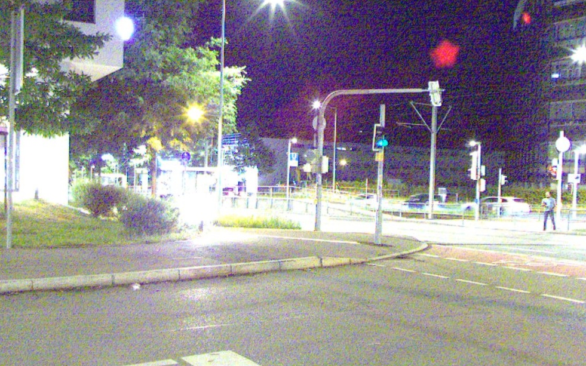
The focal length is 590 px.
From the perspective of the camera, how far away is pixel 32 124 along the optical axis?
1320 centimetres

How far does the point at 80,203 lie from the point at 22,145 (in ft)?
15.3

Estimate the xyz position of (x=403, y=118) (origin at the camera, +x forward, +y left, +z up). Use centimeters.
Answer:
(3934, -680, 397)

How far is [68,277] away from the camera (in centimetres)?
727

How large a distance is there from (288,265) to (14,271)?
4.62 meters

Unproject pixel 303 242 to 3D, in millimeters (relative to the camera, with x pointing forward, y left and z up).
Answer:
(13081, -180, -1236)

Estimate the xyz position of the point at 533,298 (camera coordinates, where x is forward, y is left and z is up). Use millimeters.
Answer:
(8346, -3059, -1450)

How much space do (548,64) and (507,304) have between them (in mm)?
62637

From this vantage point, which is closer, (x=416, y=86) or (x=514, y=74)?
(x=416, y=86)

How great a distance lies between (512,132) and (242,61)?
62371 millimetres

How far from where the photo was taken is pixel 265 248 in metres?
10.8

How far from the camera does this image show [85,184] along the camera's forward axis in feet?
54.4

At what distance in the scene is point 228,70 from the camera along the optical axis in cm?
3216

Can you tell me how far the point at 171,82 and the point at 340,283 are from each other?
2214cm

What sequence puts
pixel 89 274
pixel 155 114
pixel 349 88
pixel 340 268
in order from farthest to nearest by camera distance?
pixel 155 114 > pixel 349 88 > pixel 340 268 > pixel 89 274

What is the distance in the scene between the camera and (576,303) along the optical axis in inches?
325

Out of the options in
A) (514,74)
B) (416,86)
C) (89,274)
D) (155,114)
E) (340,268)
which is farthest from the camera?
(514,74)

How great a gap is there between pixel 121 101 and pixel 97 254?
26.3 metres

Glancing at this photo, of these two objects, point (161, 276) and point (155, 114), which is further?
point (155, 114)

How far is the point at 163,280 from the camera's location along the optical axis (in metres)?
7.95

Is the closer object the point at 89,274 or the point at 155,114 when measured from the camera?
the point at 89,274

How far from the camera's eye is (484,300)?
26.1 ft

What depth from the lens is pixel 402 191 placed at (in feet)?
244
